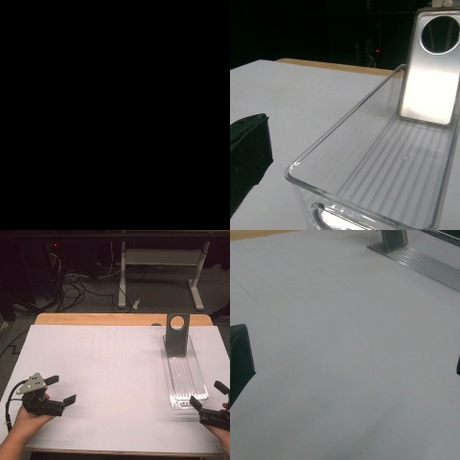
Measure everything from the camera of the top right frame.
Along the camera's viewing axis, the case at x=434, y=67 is 29.5cm out.
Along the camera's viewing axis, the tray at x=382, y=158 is 24.9cm out.
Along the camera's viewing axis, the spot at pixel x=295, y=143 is 29.6cm out.
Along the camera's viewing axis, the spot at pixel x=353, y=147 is 22.8cm out.
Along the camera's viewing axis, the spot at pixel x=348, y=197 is 20.6cm out.
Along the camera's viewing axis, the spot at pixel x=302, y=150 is 27.9cm out.
